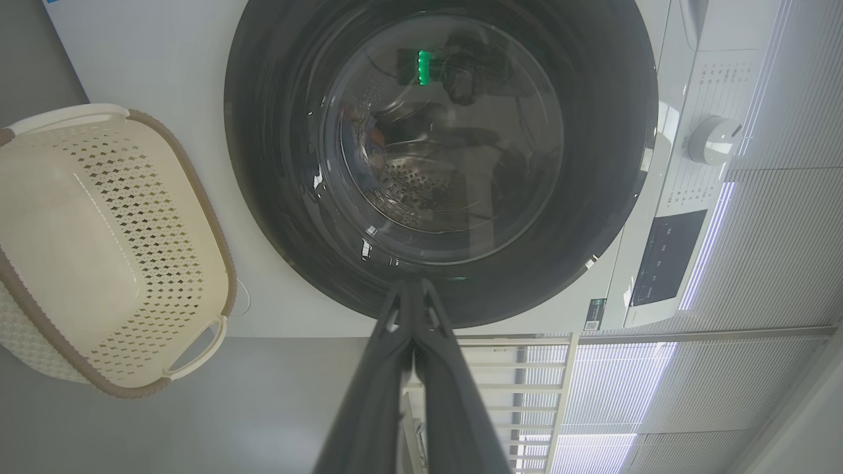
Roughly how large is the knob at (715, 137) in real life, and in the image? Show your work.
Physical size ≈ 5.5 cm
Endpoints: (707, 164), (723, 117)
Size in pixels = √((723 − 707)² + (164 − 117)²) = 50 px
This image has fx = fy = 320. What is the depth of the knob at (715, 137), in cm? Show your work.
Distance from the camera = focal length × physical size ÷ size in pixels = 320 × 5.5 ÷ 50 = 35.2 cm
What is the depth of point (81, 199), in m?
0.404
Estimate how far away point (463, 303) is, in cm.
46.9
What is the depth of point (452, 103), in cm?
38.7
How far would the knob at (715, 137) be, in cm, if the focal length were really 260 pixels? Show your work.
Distance from the camera = focal length × physical size ÷ size in pixels = 260 × 5.5 ÷ 50 = 28.6 cm
